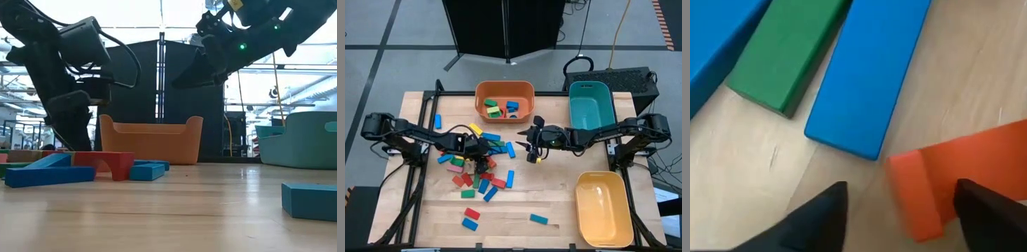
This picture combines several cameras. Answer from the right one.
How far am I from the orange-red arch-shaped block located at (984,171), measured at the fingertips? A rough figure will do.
3 cm

